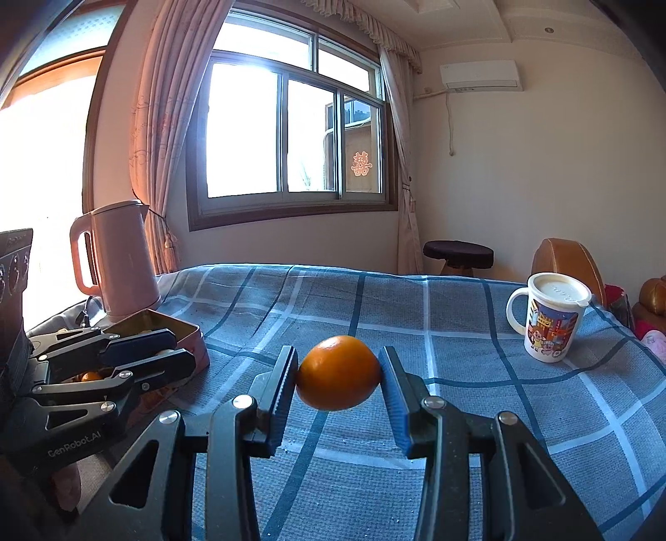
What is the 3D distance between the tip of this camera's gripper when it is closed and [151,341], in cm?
12.8

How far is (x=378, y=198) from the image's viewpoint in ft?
7.084

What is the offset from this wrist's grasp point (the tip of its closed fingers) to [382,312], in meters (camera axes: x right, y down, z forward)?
(0.068, 0.001, 0.241)

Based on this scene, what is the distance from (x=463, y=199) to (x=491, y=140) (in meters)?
0.662

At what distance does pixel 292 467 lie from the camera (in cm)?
15.6

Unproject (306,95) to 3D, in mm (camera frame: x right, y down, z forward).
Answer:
(-205, -1358, 1430)

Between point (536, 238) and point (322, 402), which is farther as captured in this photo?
point (536, 238)

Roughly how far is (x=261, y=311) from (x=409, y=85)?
265.5 cm

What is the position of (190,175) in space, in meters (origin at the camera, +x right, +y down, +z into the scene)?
(-0.699, -0.532, 0.997)

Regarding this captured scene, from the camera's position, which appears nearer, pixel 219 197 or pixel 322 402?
pixel 322 402

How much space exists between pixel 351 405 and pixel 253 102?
5.446 feet

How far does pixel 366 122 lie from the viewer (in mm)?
1951

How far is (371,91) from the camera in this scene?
6.269 feet

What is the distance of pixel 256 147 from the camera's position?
1301mm

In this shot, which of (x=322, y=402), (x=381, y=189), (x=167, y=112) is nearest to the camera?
(x=322, y=402)

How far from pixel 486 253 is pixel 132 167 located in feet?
7.331

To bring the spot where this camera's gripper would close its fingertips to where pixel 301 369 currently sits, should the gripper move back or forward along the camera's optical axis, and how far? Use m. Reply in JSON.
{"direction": "back", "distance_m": 0.018}

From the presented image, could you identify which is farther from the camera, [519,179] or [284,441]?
[519,179]

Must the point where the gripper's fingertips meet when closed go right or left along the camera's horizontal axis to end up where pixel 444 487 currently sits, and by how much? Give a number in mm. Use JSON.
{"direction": "right", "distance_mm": 24}

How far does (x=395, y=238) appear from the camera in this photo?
93.25 inches

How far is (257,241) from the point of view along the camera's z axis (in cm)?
137.1

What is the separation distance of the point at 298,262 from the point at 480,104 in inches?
86.62

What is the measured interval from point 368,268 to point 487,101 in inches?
78.67

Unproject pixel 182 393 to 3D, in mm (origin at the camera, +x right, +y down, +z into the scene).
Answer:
(-164, 114, 220)

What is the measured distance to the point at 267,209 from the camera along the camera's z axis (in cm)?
136.1

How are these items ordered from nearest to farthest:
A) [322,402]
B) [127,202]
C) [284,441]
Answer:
[322,402], [284,441], [127,202]

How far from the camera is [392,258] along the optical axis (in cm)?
238.8
